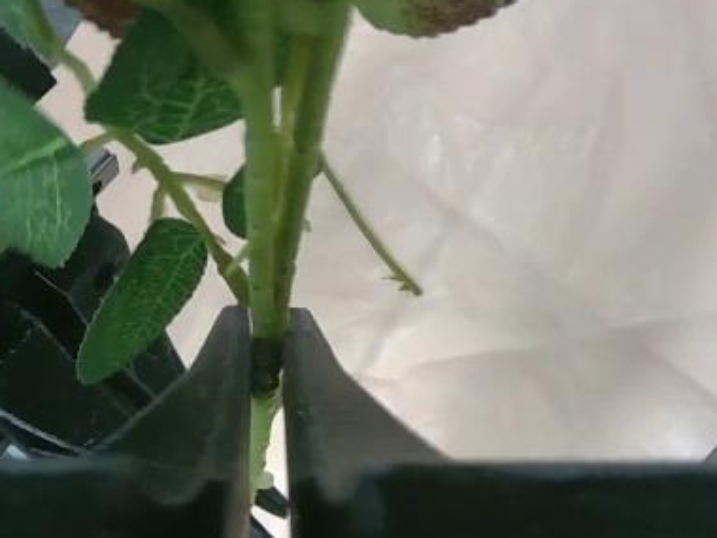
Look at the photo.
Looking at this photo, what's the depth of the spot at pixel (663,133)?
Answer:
From the lens, the spot at pixel (663,133) is about 0.412 m away.
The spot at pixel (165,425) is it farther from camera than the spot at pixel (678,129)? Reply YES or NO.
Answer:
NO
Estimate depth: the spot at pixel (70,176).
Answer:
Along the camera's viewing axis, the spot at pixel (70,176) is 0.117 m out.
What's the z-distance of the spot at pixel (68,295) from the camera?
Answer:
Looking through the camera, the spot at pixel (68,295) is about 0.172 m away.
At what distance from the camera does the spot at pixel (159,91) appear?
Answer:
The depth at the spot at pixel (159,91) is 0.099 m.
